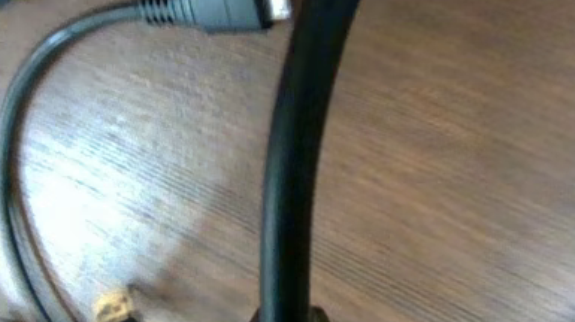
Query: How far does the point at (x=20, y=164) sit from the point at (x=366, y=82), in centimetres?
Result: ~14.0 cm
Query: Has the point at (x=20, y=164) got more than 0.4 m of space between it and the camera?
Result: no
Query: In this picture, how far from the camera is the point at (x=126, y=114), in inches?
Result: Roughly 6.3 in from the viewpoint.
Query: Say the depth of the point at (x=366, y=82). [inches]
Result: About 4.9 in.
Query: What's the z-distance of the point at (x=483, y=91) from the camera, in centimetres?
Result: About 11.4 cm.
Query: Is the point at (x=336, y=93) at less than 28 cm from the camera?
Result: yes
